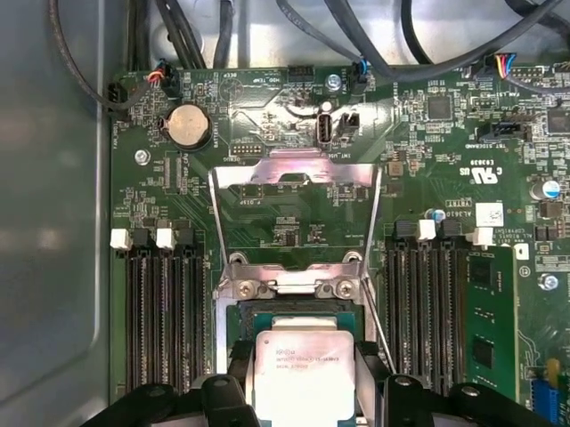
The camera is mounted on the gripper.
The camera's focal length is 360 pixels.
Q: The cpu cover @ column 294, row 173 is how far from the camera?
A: Approximately 6.9 in.
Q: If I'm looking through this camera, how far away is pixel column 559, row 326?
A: It's about 6.5 in away.
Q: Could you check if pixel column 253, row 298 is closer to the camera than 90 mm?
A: no
